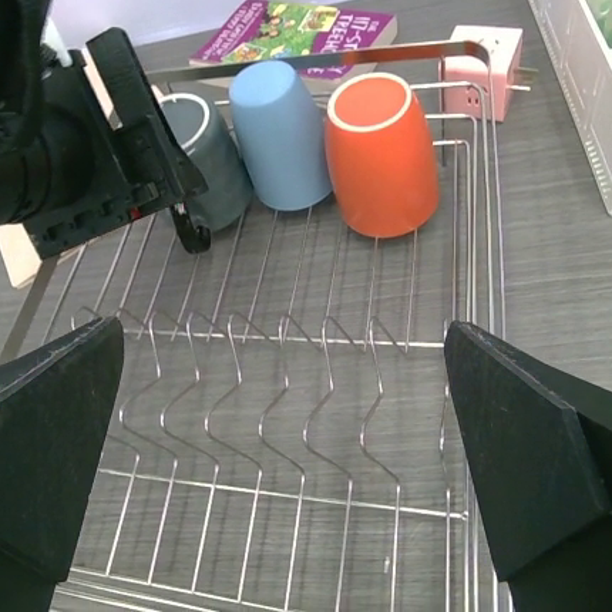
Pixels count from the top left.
If the robot picked up the orange cup at <380, 150>, it would carry it to the mug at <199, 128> by moving it to the left in the frame.
Relative to the orange cup at <380, 150>, the chrome dish rack at <282, 470> is on the left in the image.
In image terms, the vertical direction the chrome dish rack at <282, 470> must move to reach the orange cup at <380, 150> is up.
